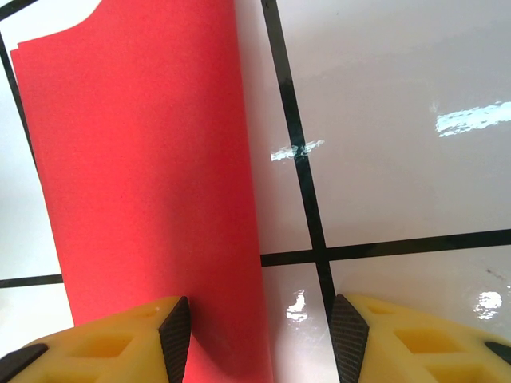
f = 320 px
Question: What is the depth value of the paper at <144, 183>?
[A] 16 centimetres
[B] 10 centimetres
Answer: [B] 10 centimetres

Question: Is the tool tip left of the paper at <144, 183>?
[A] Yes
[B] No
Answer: [B] No

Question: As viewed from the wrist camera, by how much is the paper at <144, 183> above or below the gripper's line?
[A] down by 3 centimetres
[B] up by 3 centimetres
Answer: [B] up by 3 centimetres

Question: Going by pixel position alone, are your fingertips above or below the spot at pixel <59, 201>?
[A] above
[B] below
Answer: [B] below

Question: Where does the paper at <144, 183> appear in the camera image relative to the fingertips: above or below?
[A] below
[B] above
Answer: [B] above

